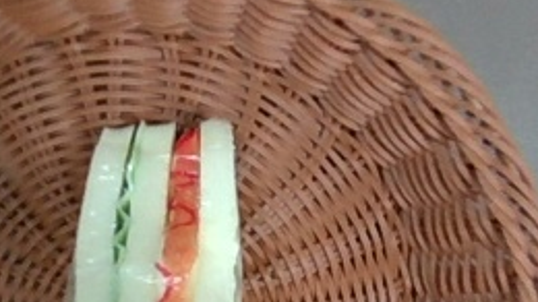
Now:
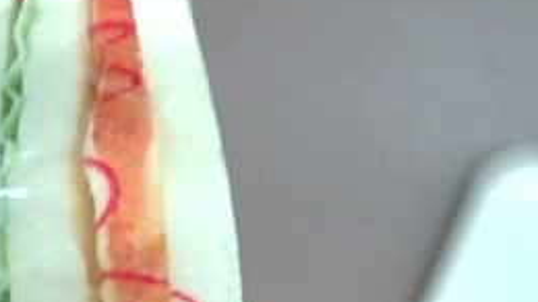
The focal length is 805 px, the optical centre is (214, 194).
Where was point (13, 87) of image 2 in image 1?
moved
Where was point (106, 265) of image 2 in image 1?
moved
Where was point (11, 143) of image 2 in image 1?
moved
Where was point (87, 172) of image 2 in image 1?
moved
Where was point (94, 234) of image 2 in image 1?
moved
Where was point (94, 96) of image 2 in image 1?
moved
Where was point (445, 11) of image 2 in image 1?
out of view
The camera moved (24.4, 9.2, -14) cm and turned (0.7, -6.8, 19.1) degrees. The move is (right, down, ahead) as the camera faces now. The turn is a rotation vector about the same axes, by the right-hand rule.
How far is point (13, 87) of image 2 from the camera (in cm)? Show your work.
In image 1: it moved, so can't triangulate
Depth by eye ~ 13.4 cm
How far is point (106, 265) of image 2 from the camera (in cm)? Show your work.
In image 1: it moved, so can't triangulate
Depth by eye ~ 11.7 cm
